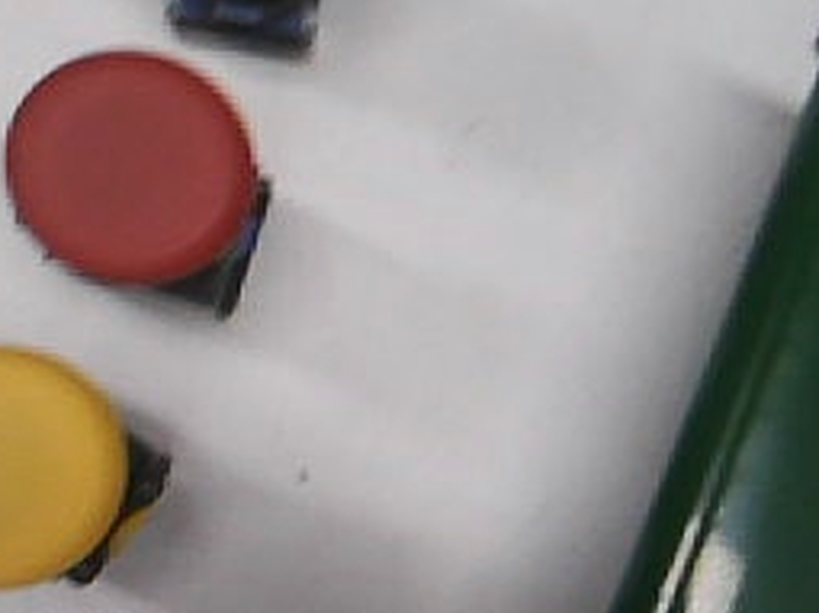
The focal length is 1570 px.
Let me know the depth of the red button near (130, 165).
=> 0.25 meters
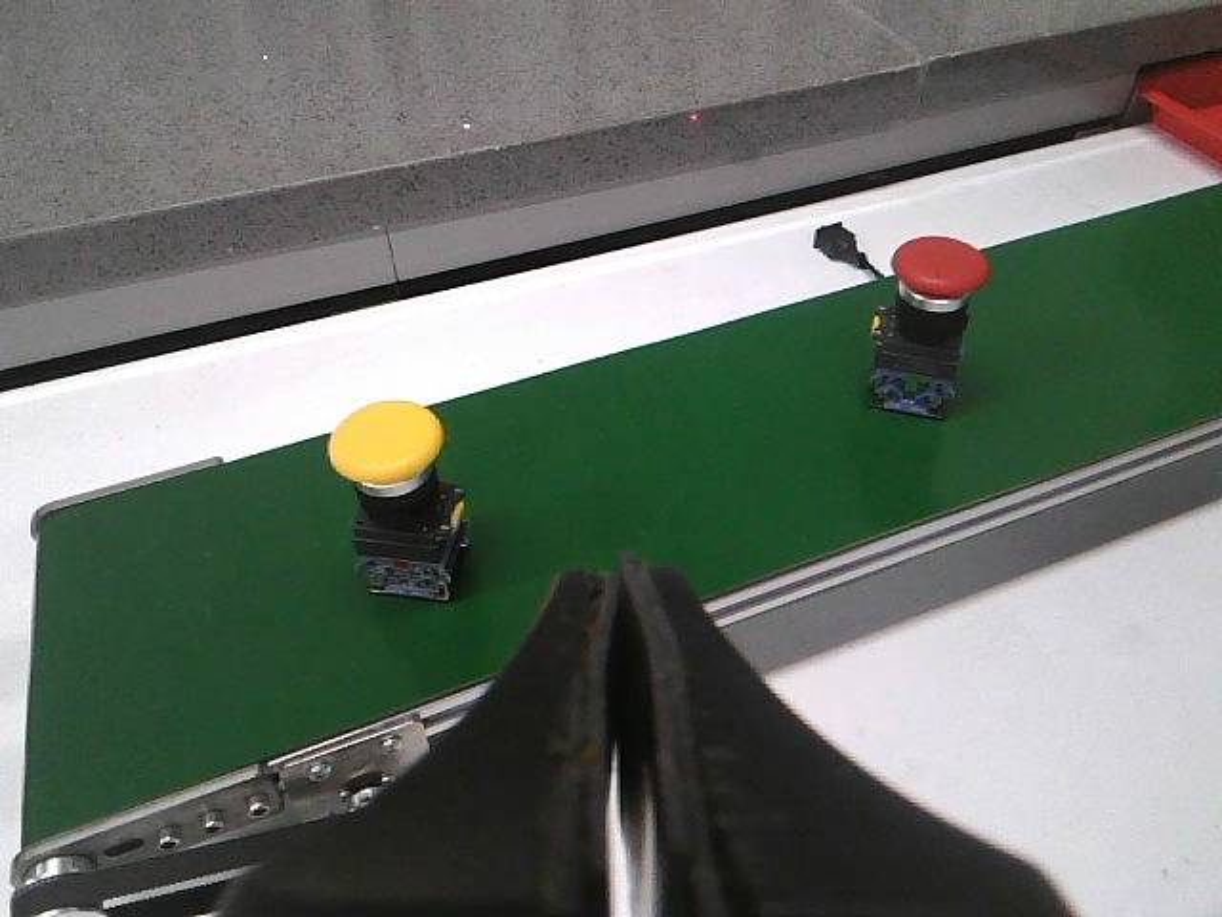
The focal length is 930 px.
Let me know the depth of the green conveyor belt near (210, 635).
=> 0.35 meters
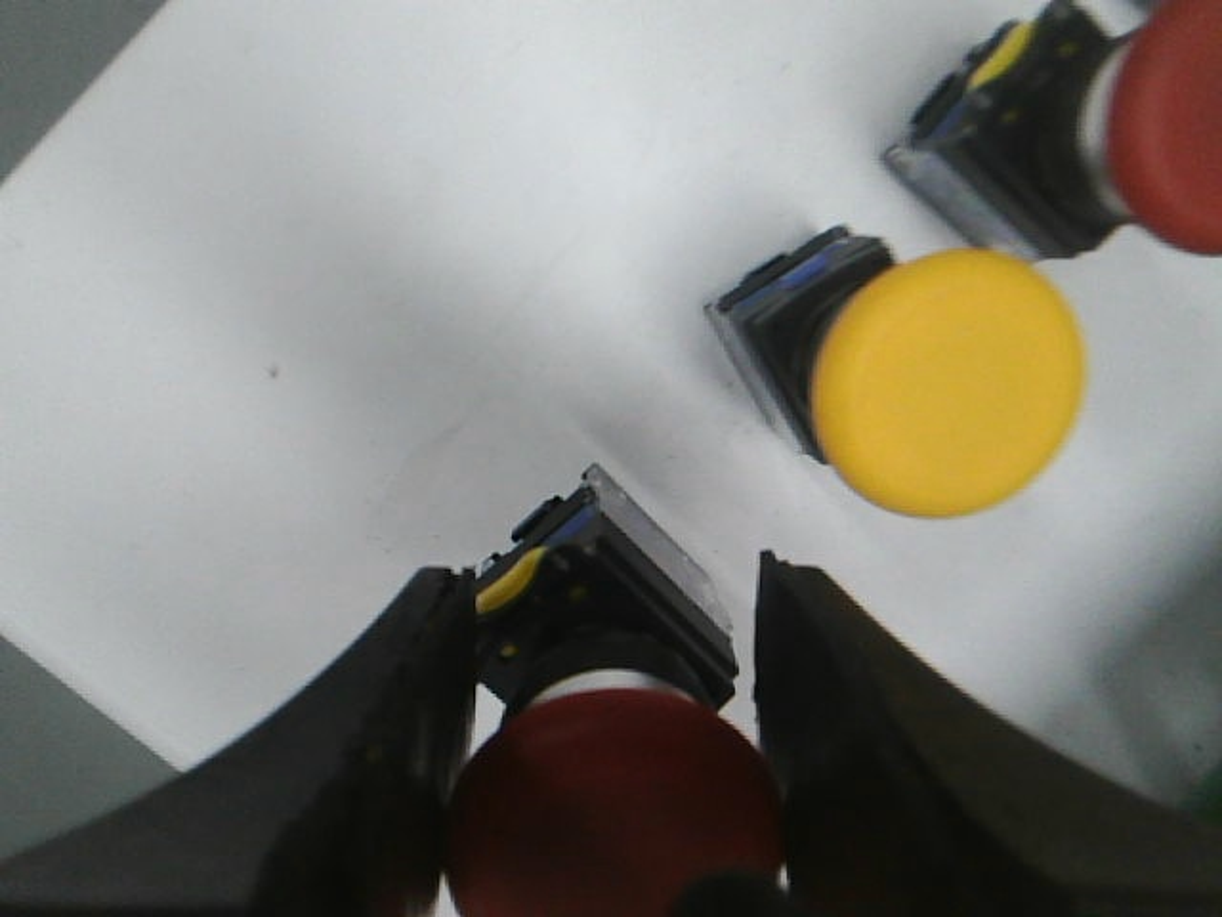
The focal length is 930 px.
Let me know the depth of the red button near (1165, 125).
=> 0.12 meters
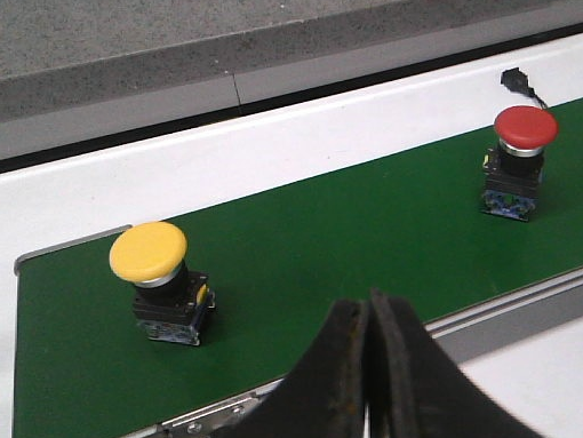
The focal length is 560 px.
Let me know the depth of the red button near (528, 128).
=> 0.35 meters
